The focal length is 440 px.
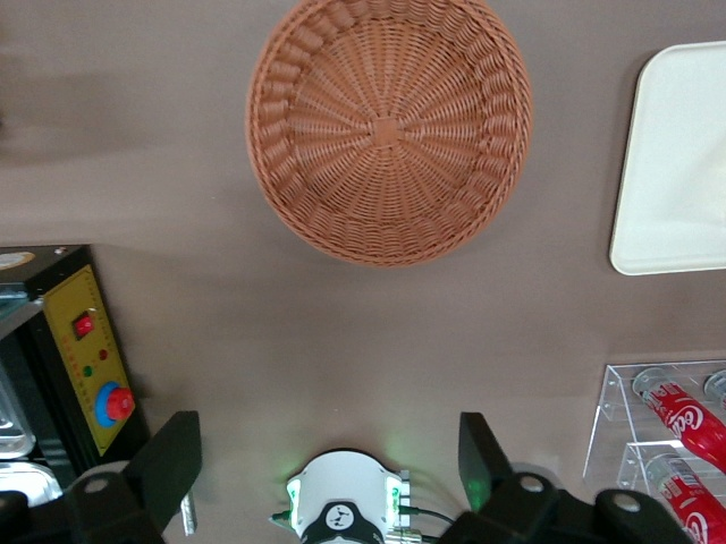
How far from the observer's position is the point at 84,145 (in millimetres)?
506

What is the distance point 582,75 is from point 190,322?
570 mm

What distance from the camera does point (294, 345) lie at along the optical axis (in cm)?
62.0

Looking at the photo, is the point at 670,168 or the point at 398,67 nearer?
the point at 398,67

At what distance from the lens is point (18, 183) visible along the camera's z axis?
52.3cm

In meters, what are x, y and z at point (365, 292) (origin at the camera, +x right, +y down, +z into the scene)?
(0.000, 0.020, 0.587)

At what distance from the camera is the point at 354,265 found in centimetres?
57.1

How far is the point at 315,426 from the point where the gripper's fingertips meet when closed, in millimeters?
551

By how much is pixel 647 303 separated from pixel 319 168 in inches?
18.69

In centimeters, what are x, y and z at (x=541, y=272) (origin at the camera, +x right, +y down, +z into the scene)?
(23.0, -0.7, 57.6)

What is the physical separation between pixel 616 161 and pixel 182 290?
0.57 meters

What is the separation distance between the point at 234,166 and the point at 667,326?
2.031 feet

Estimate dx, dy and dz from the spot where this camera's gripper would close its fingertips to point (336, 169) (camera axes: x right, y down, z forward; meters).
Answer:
(-0.022, -0.178, 0.345)

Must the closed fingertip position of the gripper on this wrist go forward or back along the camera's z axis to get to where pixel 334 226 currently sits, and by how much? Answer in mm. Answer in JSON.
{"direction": "forward", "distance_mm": 358}

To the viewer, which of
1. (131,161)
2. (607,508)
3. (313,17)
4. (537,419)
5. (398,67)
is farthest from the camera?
(537,419)

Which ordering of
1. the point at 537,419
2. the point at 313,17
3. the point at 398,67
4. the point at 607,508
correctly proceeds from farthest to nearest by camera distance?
1. the point at 537,419
2. the point at 398,67
3. the point at 313,17
4. the point at 607,508

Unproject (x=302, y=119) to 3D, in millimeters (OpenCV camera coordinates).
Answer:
(-71, -176, 487)

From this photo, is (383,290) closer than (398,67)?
No

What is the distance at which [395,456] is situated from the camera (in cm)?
70.8

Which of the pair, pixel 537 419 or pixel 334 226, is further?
pixel 537 419

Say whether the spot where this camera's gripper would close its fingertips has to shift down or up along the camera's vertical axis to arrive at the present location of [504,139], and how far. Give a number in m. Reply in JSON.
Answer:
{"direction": "up", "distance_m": 0.200}

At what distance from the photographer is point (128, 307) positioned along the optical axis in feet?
1.94

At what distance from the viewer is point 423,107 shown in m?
0.48

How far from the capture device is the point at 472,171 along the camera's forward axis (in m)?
0.51

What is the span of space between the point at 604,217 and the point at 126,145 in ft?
1.91

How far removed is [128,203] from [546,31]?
51.4 centimetres

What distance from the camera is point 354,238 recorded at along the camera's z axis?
1.711ft
